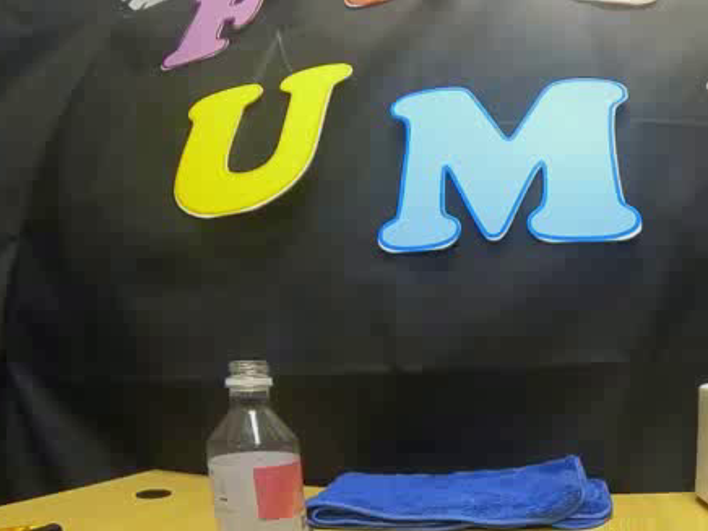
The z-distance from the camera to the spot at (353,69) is 0.85 meters.
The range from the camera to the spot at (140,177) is 0.89 meters.
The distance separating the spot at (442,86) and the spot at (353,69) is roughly 0.17 meters.
